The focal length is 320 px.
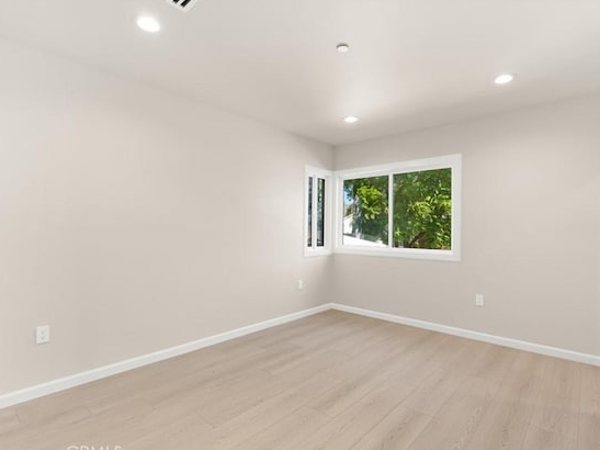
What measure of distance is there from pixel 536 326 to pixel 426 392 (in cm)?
163

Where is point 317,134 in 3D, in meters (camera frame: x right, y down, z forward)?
(0.25, -1.23, 4.38)

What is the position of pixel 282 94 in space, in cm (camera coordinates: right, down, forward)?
(-16, -123, 307)

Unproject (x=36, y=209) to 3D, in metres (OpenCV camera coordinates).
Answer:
(-1.88, -0.11, 2.36)

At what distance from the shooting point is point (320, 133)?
4324 millimetres

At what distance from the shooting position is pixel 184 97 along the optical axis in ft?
10.5

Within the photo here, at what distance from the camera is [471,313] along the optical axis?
359 cm

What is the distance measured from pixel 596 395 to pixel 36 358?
4095 millimetres

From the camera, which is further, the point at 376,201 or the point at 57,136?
the point at 376,201

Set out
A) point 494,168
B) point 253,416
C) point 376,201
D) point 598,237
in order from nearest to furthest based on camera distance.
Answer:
point 253,416 → point 598,237 → point 494,168 → point 376,201

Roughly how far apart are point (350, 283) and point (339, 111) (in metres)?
2.44

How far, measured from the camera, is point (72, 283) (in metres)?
2.52

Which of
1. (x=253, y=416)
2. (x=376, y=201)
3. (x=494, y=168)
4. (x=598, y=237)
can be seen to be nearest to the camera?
(x=253, y=416)

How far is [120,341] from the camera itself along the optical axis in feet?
9.07

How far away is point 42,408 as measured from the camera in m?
2.22

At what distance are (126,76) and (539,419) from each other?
3979mm

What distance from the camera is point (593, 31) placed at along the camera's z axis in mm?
1986

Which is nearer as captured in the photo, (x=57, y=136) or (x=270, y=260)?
(x=57, y=136)

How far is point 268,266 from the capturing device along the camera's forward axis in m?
4.00

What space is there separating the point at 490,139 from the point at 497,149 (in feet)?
0.44

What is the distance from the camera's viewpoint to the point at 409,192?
4.29 meters

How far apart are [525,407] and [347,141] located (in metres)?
3.62
